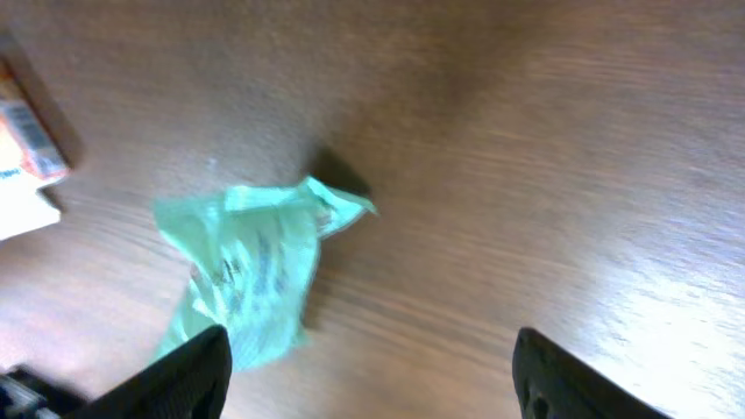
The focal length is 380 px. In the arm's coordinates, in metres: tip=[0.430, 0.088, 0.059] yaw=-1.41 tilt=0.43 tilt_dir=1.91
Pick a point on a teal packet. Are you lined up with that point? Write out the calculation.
Teal packet: at (249, 231)
Spot straight below the gripper: (441, 220)
Offset right in the picture ≈ -0.070 m
Offset up in the picture ≈ -0.005 m
Picture right, in the arm's axes = (cos(yaw), sin(yaw)) = (cos(-1.41), sin(-1.41)) = (0.160, -0.987)
Picture up, in the arm's axes = (-sin(yaw), cos(yaw)) = (0.987, 0.160)
Move = offset right · picture right + offset up · picture up = -0.070 · (0.160, -0.987) + (-0.005) · (0.987, 0.160) = (-0.016, 0.068) m
Goal = tip + move = (0.430, 0.088) + (-0.016, 0.068) = (0.414, 0.156) m
Length of the move = √((-0.016)² + 0.068²) = 0.070 m
Lined up (within 0.02 m)? 0.070 ≥ 0.02, so no
